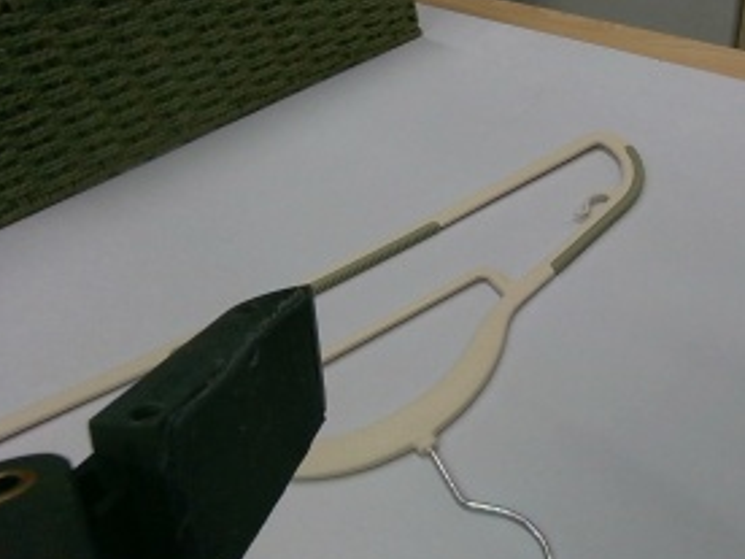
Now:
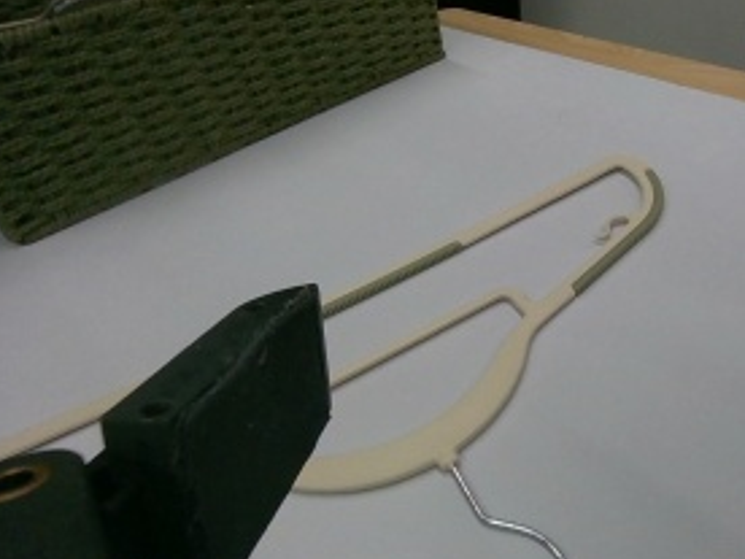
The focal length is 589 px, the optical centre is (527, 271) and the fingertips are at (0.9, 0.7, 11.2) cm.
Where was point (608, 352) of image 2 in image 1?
[588, 331]
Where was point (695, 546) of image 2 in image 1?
[678, 526]
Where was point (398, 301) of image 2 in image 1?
[377, 281]
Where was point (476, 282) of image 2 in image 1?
[455, 262]
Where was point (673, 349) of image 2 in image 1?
[654, 327]
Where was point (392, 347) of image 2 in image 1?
[372, 328]
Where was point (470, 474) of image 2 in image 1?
[449, 457]
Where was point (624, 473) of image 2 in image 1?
[606, 453]
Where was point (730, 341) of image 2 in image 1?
[711, 319]
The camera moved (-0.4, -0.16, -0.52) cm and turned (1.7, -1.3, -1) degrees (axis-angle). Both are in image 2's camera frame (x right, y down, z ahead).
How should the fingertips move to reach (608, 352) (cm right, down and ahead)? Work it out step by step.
In image 1: (588, 331)
Lens distortion: small
Without the rotation = (588, 331) rotated by (-1.7, 1.3, 1) degrees = (601, 350)
Disparity in x = 601 - 608 = -7 px, too small to triangulate
Depth by eye ~ 27.2 cm
Right of the camera = (x - centre x) * depth / focal length = (608 - 527) * 27.2 / 589 = 3.7 cm
Down from the camera = (y - centre y) * depth / focal length = (352 - 271) * 27.2 / 589 = 3.7 cm
From the fingertips = (right, down, depth) - fingertips = (3.7, 3.7, 27.2) - (0.9, 0.7, 11.2) = (2.8, 3.0, 16.0) cm
Between the fingers? no
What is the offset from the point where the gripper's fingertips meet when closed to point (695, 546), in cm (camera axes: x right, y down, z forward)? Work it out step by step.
In image 1: (678, 526)
Lens distortion: small
Without the rotation = (678, 526) rotated by (-1.7, 1.3, 1) degrees = (690, 551)
Disparity in x = 690 - 695 = -5 px, too small to triangulate
Depth by eye ~ 20.3 cm
Right of the camera = (x - centre x) * depth / focal length = (695 - 527) * 20.3 / 589 = 5.8 cm
Down from the camera = (y - centre y) * depth / focal length = (546 - 271) * 20.3 / 589 = 9.5 cm
From the fingertips = (right, down, depth) - fingertips = (5.8, 9.5, 20.3) - (0.9, 0.7, 11.2) = (4.9, 8.8, 9.1) cm
Between the fingers? no
